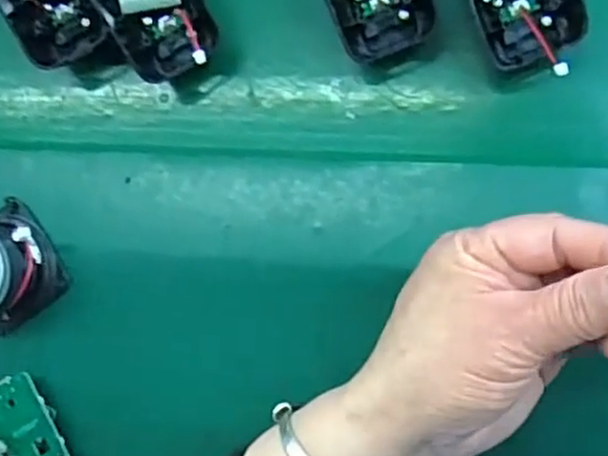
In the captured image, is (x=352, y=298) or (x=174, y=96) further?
(x=174, y=96)

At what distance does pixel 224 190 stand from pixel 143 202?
0.131 ft

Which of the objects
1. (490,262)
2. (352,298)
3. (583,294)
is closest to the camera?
(583,294)

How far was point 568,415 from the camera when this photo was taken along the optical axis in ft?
1.02

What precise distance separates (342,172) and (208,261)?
0.248ft

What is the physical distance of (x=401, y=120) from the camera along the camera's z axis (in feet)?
1.06

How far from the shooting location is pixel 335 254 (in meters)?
0.31

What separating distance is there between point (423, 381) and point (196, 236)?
0.15 m

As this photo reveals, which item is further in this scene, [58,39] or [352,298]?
[58,39]

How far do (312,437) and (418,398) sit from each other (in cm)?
4.3

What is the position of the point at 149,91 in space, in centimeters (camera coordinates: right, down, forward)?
(-7.5, -6.6, 35.1)

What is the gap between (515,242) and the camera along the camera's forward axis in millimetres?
225

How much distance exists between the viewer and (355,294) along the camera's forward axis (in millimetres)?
310

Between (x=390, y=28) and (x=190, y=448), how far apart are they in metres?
0.21

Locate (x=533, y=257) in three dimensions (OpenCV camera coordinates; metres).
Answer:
(0.076, 0.010, 0.223)

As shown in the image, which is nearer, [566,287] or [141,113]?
[566,287]

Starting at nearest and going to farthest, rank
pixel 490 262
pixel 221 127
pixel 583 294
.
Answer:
pixel 583 294 < pixel 490 262 < pixel 221 127

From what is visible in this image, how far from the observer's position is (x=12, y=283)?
12.41 inches

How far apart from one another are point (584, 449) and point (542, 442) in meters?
0.02

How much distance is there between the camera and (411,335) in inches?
9.01

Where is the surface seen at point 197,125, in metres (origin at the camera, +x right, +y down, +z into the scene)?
(-0.051, -0.048, 0.343)

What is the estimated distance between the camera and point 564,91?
1.025ft

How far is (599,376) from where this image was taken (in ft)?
1.01
